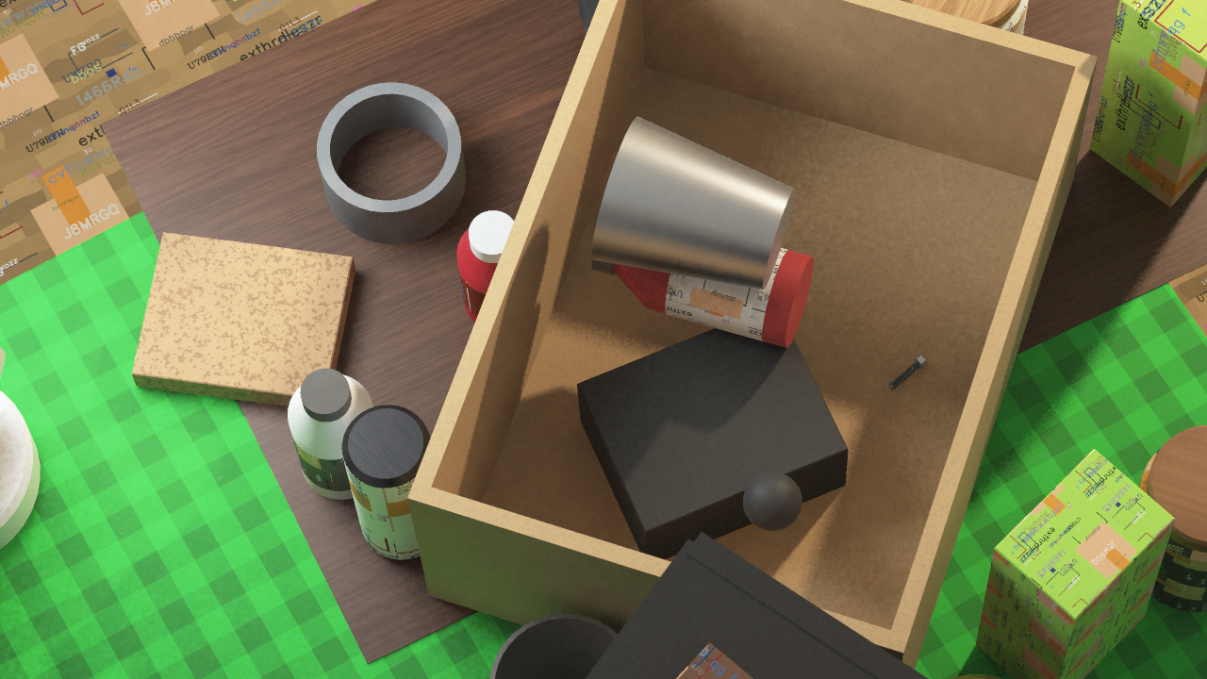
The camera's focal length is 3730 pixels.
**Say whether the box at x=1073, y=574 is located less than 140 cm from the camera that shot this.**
no

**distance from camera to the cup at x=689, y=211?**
220 cm

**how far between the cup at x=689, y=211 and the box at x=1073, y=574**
31 cm

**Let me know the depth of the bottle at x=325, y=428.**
226 cm

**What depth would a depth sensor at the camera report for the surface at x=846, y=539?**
232 cm

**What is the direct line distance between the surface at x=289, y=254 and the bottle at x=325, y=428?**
17 cm

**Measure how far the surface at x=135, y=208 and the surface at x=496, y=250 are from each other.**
92 cm

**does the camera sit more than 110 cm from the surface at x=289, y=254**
yes

